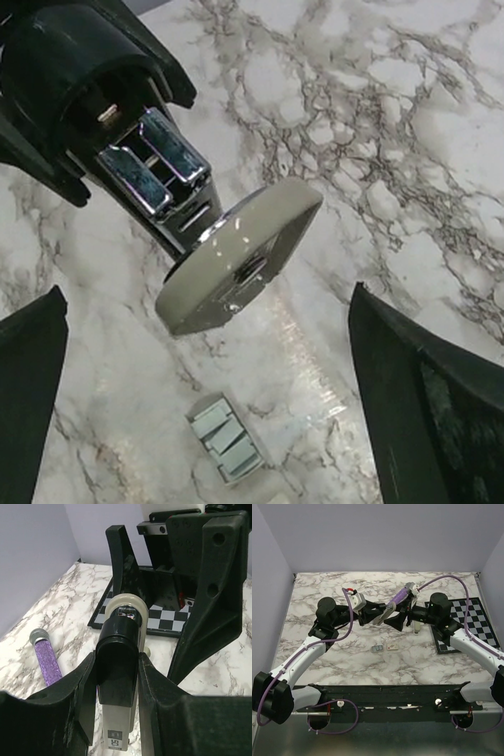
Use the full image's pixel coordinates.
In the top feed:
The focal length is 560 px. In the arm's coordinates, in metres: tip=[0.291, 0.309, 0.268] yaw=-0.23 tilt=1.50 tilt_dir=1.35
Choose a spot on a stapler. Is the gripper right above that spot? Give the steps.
Stapler: pixel (238, 254)
Spot straight below the gripper: (206, 308)
Gap right in the picture: about 0.018 m
Gap up in the picture: about -0.018 m, after correcting for the viewing angle (in raw pixels, the point is above the landing spot)
Picture right, in the arm's axes = (cos(yaw), sin(yaw)) = (cos(-0.23), sin(-0.23)) = (0.974, -0.228)
Picture up, in the arm's axes = (-sin(yaw), cos(yaw)) = (0.228, 0.974)
Move = gap right * picture right + gap up * picture up = 0.018 * (0.974, -0.228) + (-0.018) * (0.228, 0.974) = (0.013, -0.022) m
Target = tip + move = (0.291, 0.309) + (0.013, -0.022) = (0.304, 0.287) m
Length of the move = sqrt(0.013^2 + (-0.022)^2) = 0.026 m
Lined up (within 0.02 m)? 0.026 >= 0.02, so no
